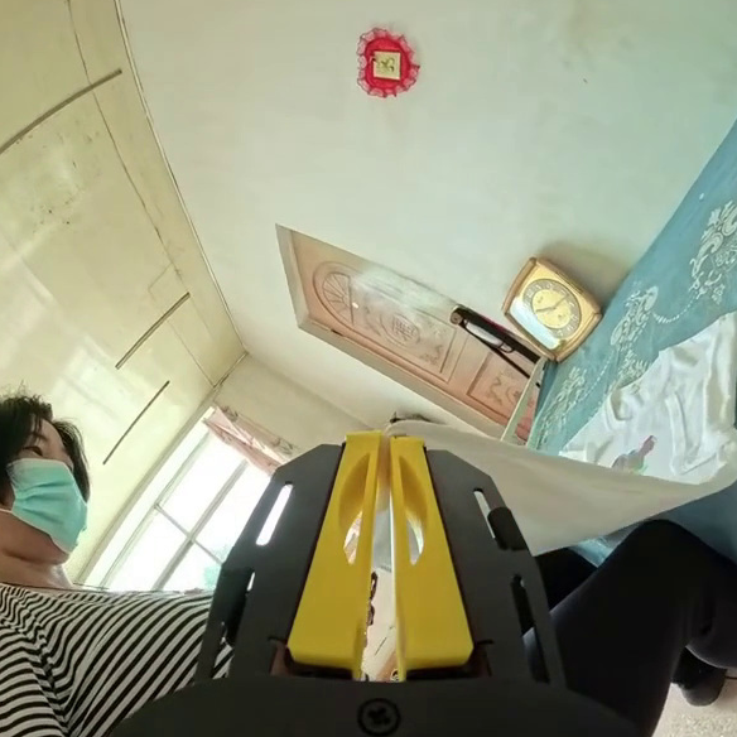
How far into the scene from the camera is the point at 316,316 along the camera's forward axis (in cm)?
277.9

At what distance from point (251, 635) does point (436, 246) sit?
166.0 centimetres

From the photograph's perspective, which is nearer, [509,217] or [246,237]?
[509,217]

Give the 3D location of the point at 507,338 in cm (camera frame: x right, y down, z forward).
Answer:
(67.8, -16.3, 168.2)

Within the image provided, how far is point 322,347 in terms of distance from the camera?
9.507ft

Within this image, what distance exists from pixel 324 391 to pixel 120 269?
212.9cm

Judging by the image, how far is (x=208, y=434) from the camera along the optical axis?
3.73 m

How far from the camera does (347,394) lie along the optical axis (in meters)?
3.28

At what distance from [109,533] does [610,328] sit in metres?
4.44

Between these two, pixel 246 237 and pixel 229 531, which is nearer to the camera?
pixel 246 237

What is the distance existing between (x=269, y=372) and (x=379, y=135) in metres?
2.90

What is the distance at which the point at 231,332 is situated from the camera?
11.659ft

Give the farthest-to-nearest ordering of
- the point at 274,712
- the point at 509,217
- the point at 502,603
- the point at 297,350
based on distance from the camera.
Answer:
the point at 297,350
the point at 509,217
the point at 502,603
the point at 274,712

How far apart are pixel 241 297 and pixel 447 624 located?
3249 millimetres

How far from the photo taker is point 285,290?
256.6cm

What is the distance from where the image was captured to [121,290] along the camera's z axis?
7.361ft

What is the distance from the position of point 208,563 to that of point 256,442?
1367 millimetres

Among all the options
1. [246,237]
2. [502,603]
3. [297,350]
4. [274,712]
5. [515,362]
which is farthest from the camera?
[297,350]

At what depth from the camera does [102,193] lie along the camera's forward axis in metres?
1.79

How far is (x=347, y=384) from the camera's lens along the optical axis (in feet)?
10.24

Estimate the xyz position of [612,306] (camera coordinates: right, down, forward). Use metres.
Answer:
(0.844, -0.258, 1.084)

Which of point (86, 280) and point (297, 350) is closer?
point (86, 280)

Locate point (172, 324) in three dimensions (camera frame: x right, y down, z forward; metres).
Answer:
(-1.672, -0.434, 2.834)
